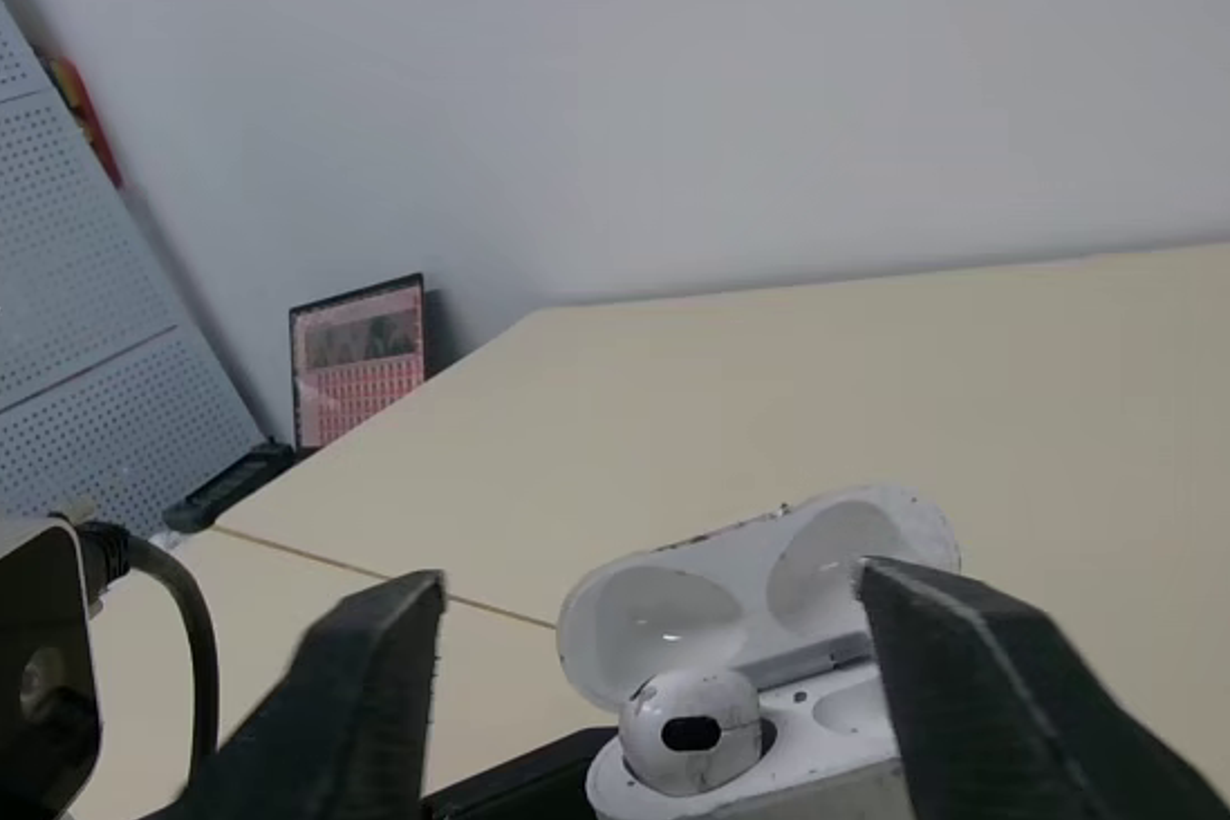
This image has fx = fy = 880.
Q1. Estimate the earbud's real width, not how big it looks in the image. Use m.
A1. about 0.016 m

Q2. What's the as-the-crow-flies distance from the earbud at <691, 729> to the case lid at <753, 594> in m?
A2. about 0.019 m

